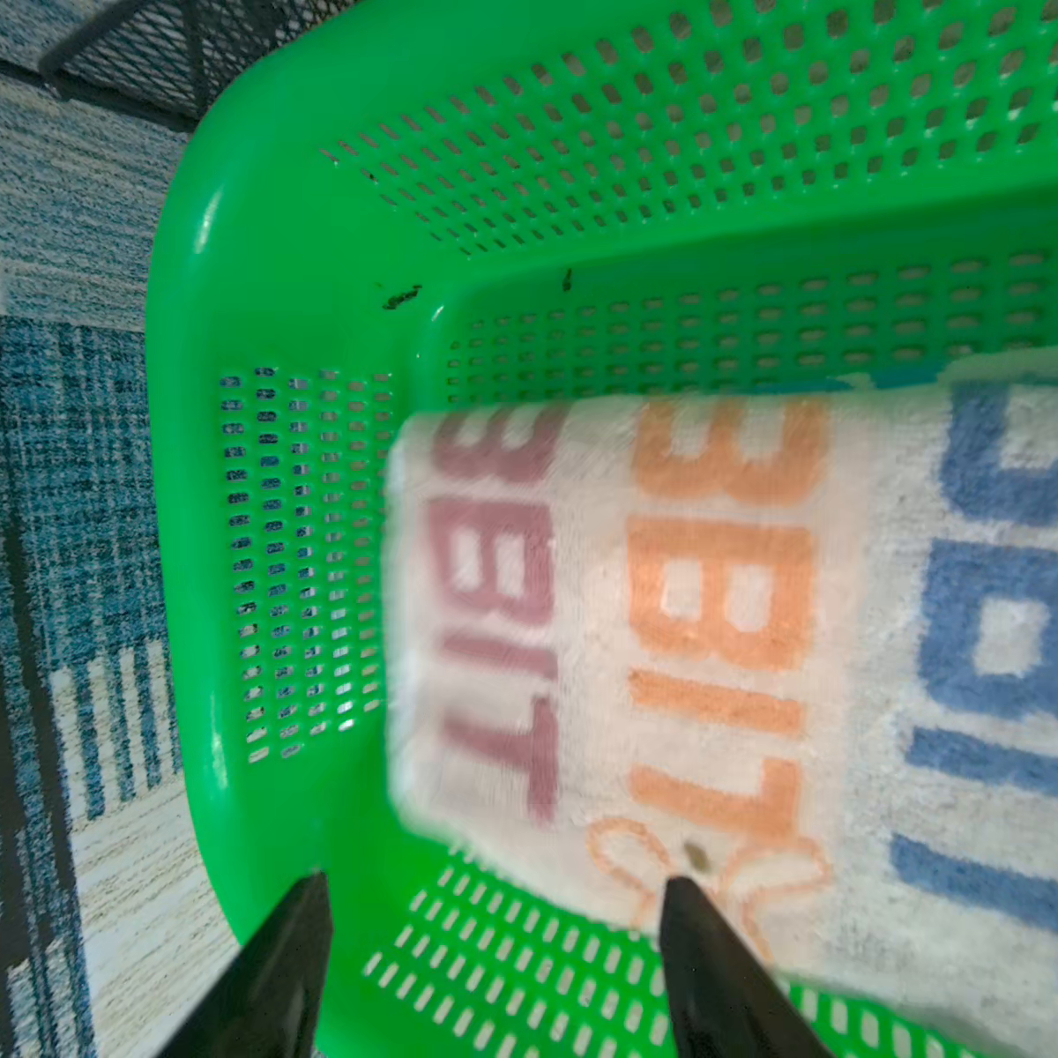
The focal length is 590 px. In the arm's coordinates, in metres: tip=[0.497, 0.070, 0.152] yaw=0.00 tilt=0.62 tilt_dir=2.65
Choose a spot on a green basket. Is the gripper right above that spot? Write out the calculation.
Green basket: at (496, 200)
Where the gripper would land: (644, 662)
Error right in the image ≈ -0.054 m
Error up in the image ≈ 0.119 m
Image right, in the arm's axes = (cos(yaw), sin(yaw)) = (cos(0.00), sin(0.00)) = (1.000, 0.000)
Image up, in the arm's axes = (-sin(yaw), cos(yaw)) = (0.000, 1.000)
Move = error right × image right + error up × image up = -0.054 × (1.000, 0.000) + 0.119 × (0.000, 1.000) = (-0.054, 0.119) m
Goal = tip + move = (0.497, 0.070) + (-0.054, 0.119) = (0.443, 0.189) m
Length of the move = √((-0.054)² + 0.119²) = 0.131 m
Lined up (within 0.02 m)? 0.131 ≥ 0.02, so no
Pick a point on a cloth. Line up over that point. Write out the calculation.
Cloth: at (926, 663)
Where the gripper would land: (644, 662)
Error right in the image ≈ 0.061 m
Error up in the image ≈ 0.014 m
Image right, in the arm's axes = (cos(yaw), sin(yaw)) = (cos(0.00), sin(0.00)) = (1.000, 0.000)
Image up, in the arm's axes = (-sin(yaw), cos(yaw)) = (0.000, 1.000)
Move = error right × image right + error up × image up = 0.061 × (1.000, 0.000) + 0.014 × (0.000, 1.000) = (0.061, 0.014) m
Goal = tip + move = (0.497, 0.070) + (0.061, 0.014) = (0.558, 0.084) m
Length of the move = √(0.061² + 0.014²) = 0.063 m
Lined up already (within 0.02 m)? 0.063 ≥ 0.02, so no
